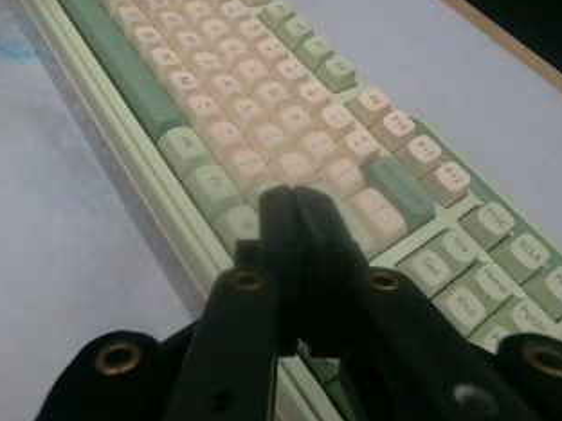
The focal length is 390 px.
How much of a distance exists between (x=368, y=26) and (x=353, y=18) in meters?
0.014

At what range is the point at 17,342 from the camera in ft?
0.428

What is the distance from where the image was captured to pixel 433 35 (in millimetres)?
367

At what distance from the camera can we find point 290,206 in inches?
4.22

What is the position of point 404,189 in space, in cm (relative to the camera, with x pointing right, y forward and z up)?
(5.6, 18.0, 0.9)

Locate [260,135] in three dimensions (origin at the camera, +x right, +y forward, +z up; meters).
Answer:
(-0.010, 0.180, 0.034)

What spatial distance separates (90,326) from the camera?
14.1cm

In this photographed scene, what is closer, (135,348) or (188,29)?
(135,348)

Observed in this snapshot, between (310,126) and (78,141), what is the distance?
0.372ft

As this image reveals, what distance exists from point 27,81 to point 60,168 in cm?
6.2

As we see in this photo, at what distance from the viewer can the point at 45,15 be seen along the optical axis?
0.201 meters

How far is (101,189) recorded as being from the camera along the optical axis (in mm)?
174

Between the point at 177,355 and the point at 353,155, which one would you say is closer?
the point at 177,355

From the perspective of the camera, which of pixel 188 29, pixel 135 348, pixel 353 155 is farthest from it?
pixel 188 29

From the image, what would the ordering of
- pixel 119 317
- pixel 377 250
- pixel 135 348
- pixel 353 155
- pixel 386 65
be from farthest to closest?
pixel 386 65 → pixel 353 155 → pixel 377 250 → pixel 119 317 → pixel 135 348

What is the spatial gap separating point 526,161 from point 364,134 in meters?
0.166

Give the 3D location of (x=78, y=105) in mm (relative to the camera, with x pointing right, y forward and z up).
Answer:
(-105, 197, 55)

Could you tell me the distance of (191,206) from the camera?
0.158 meters

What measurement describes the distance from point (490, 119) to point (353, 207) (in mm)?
201

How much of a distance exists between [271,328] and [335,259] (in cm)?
2.5

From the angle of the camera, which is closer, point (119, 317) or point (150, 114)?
point (119, 317)

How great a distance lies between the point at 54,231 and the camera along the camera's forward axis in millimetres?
156

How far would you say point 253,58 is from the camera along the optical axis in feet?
0.706
